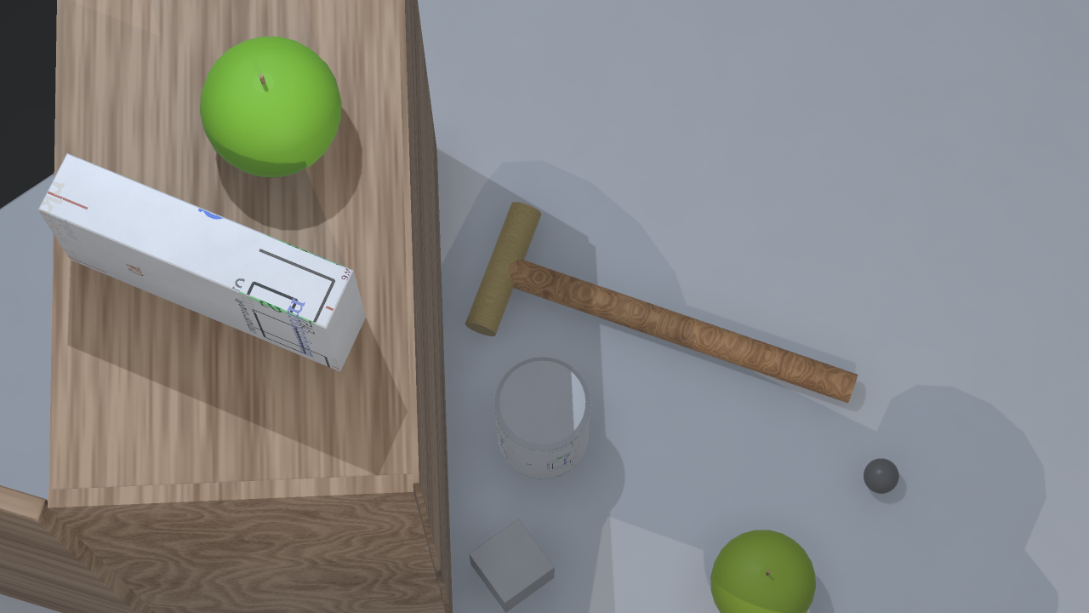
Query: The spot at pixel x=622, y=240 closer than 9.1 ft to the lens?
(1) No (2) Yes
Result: 2
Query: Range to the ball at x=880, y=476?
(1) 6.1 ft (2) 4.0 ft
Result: 1
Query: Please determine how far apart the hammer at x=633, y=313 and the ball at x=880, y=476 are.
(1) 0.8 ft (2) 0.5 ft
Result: 1
